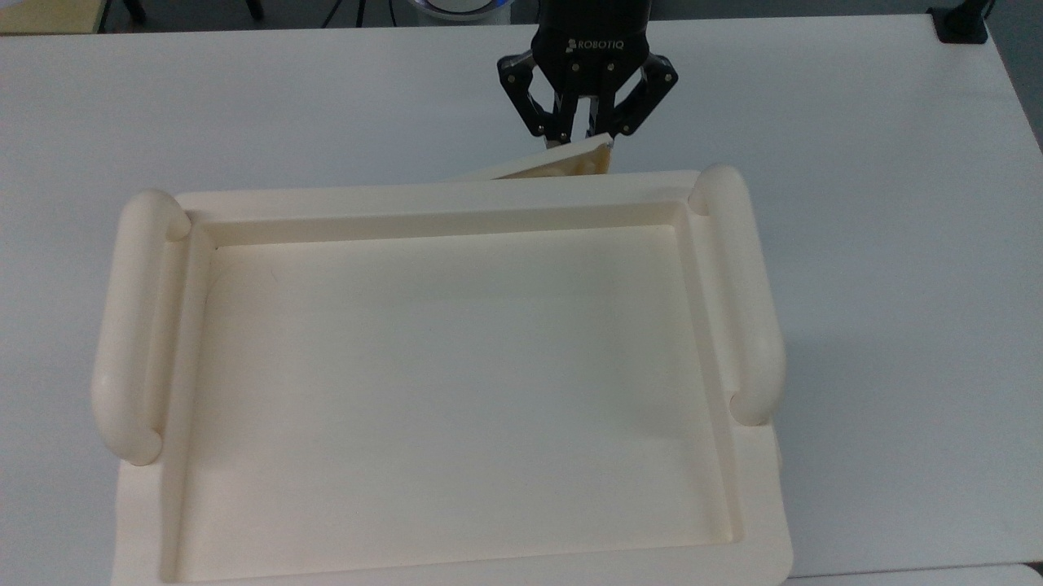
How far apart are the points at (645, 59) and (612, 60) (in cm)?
2.9
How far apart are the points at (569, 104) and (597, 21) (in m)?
0.072
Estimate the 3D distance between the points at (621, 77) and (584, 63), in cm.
3.0
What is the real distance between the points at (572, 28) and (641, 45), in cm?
6.2
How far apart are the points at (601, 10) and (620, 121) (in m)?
0.105
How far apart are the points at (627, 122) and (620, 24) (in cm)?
9.1
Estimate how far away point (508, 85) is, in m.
0.521
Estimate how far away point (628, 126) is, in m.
0.553
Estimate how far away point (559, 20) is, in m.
0.482
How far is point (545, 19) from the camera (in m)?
0.493
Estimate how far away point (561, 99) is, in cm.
52.8
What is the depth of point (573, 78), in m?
0.515
